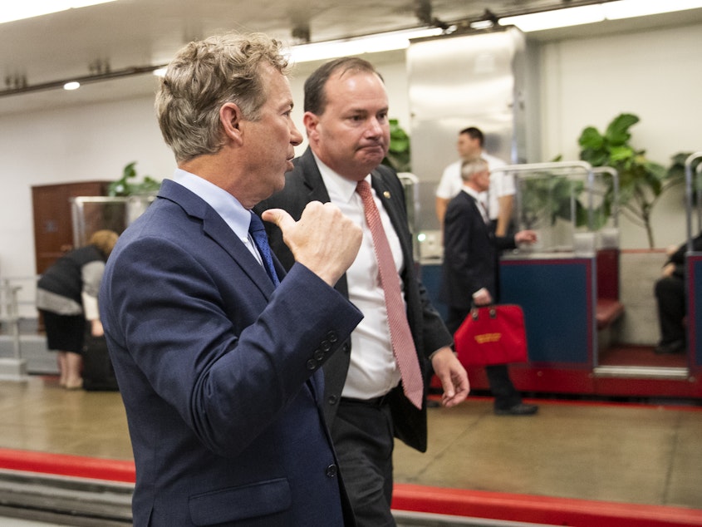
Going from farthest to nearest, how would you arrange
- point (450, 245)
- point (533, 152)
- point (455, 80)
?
point (533, 152) > point (455, 80) > point (450, 245)

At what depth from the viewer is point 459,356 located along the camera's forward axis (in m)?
5.15

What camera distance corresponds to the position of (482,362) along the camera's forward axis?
525 cm

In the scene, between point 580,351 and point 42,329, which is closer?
point 580,351

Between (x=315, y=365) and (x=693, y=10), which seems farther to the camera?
(x=693, y=10)

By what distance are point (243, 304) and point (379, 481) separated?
107 centimetres

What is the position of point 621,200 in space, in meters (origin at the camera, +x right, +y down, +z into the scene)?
(3.06, -0.71, 8.95)

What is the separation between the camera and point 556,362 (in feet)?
19.4

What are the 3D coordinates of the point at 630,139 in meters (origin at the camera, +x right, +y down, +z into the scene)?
(3.29, -1.46, 9.29)

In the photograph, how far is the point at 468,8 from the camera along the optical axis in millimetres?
7188

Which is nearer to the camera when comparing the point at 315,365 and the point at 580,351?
the point at 315,365

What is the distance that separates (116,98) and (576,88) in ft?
23.8

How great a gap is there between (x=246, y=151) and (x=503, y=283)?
4974 millimetres

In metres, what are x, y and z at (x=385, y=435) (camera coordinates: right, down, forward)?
(0.10, 0.49, 2.28)

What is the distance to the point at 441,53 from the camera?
778cm

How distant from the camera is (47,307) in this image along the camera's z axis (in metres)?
7.32

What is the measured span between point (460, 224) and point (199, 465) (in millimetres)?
4268

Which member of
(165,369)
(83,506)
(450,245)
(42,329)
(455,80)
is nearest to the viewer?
(165,369)

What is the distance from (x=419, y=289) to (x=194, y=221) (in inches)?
53.6

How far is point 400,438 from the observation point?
244 centimetres

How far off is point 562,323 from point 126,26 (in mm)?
4810

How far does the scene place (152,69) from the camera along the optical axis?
962cm

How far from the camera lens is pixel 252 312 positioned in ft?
4.16
